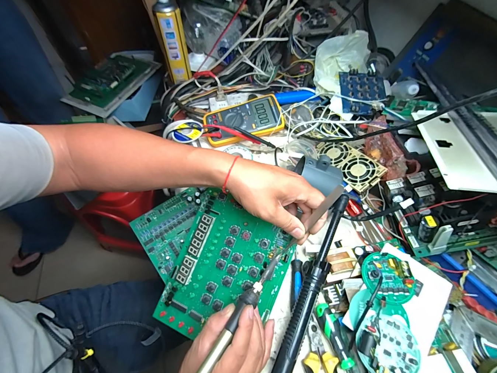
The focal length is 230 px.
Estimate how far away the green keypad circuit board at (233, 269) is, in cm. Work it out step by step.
Edges: (241, 207), (187, 338)
Actual size ~ 20.9 cm
Size in the image = sqrt((241 - 187)**2 + (338 - 207)**2) = 142 px
Depth = focal length * actual size / size in the image = 230 * 20.9 / 142 = 33.9 cm
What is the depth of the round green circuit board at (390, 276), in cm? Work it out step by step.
Edges: (361, 278), (414, 278)
Actual size ~ 7.6 cm
Size in the image = 414 - 361 = 53 px
Depth = focal length * actual size / size in the image = 230 * 7.6 / 53 = 33.0 cm
